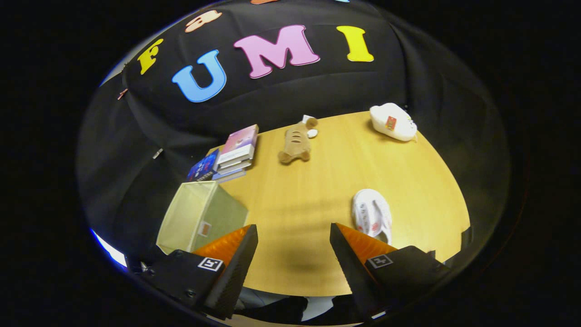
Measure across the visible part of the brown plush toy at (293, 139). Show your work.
Actual size ~ 10.6 cm
Edge pixels: (284, 136), (310, 144)
Apparent size = sqrt((310 - 284)**2 + (144 - 136)**2) = 27 px
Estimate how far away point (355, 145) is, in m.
0.510
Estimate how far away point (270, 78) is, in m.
0.580
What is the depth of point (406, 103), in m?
0.657
